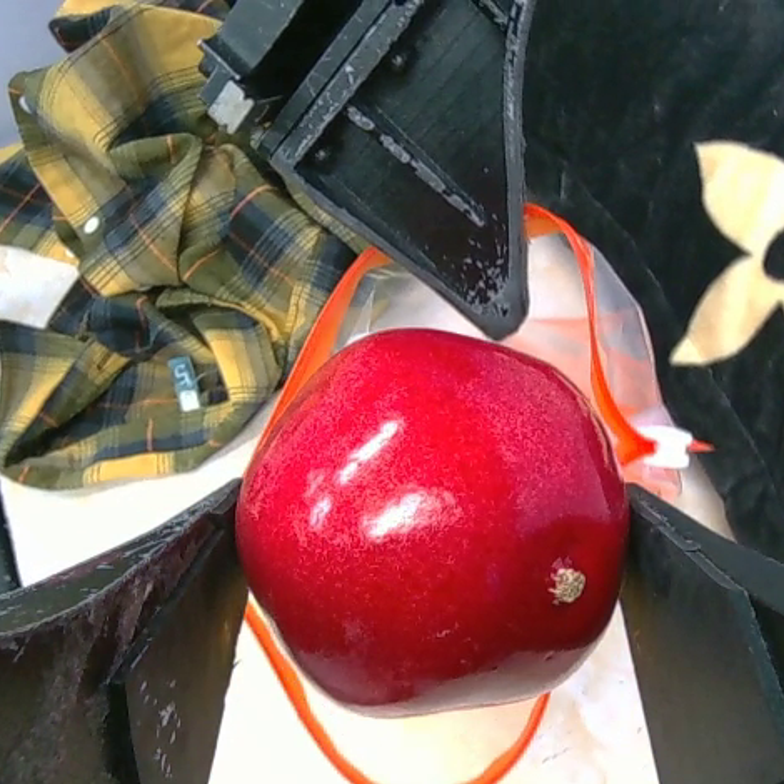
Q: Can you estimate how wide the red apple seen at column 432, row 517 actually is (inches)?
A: 2.8
